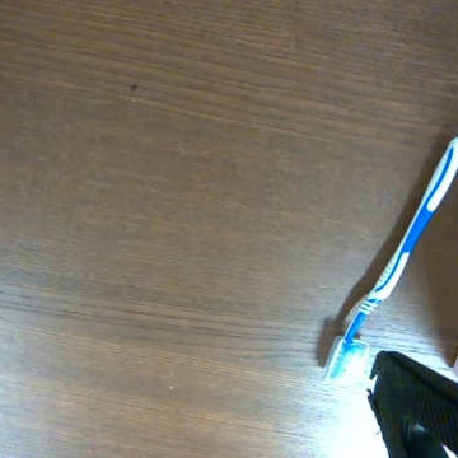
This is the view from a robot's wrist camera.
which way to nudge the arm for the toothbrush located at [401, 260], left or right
Looks like right.
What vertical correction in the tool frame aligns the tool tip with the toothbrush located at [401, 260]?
Go 71 mm down.
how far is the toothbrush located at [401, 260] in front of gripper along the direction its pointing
About 175 mm along the axis.
